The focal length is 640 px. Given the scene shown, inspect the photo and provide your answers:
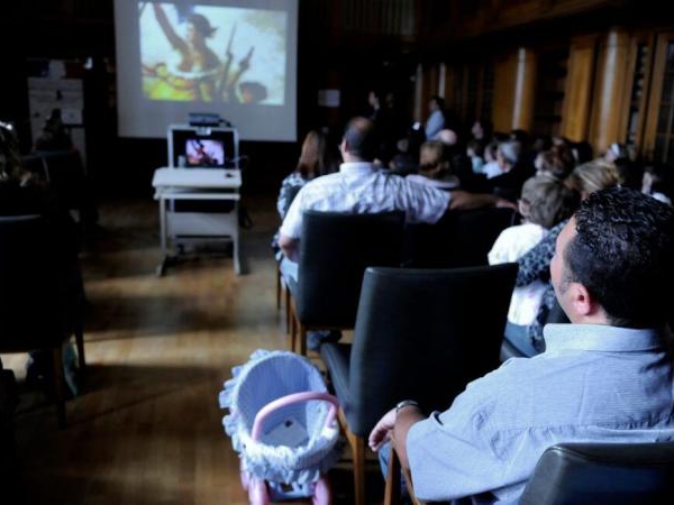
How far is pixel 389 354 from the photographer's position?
185 centimetres

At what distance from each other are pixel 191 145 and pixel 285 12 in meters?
3.33

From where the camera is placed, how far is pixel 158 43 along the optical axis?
306 inches

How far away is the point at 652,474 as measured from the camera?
2.77ft

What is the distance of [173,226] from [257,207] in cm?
267

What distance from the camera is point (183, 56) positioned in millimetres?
7942

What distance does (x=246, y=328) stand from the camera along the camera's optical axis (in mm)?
3822

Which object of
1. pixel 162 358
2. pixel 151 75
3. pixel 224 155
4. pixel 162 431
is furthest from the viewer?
pixel 151 75

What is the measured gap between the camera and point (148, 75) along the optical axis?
312 inches

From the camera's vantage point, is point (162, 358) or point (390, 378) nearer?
point (390, 378)

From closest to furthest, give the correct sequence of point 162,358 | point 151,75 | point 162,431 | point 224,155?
point 162,431 < point 162,358 < point 224,155 < point 151,75

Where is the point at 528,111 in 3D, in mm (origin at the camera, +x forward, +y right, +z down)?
(7754, 2324, -1711)

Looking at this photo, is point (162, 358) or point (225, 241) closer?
point (162, 358)

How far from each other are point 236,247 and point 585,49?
13.8 feet

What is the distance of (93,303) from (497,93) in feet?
20.7

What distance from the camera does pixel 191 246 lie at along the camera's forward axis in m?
5.71

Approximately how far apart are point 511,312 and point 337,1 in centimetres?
832

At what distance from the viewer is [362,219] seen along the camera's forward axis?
8.58 feet

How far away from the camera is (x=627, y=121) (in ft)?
20.1

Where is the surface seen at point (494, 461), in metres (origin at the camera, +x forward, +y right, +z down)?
(1.00, 0.25, 0.33)

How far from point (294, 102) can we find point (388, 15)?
2949mm

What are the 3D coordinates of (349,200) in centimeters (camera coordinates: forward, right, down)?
(293, 6, -24)
